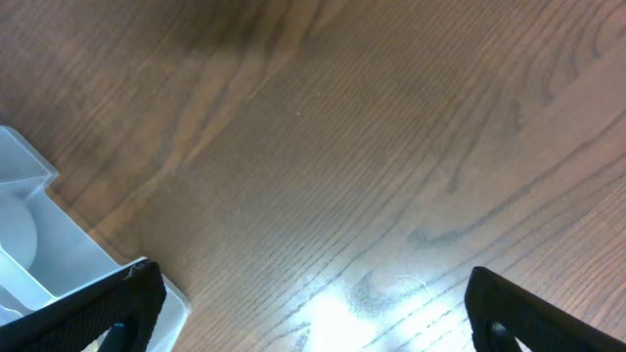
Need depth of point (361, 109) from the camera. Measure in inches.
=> It's roughly 10.5 inches from the lens.
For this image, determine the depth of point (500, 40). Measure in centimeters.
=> Point (500, 40) sits about 26.0 centimeters away.
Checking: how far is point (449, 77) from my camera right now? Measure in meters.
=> That's 0.263 meters.
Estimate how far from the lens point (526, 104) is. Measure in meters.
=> Roughly 0.265 meters.
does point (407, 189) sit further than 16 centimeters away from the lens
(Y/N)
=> Y
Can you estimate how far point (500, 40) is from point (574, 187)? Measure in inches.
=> Estimated: 5.6 inches.
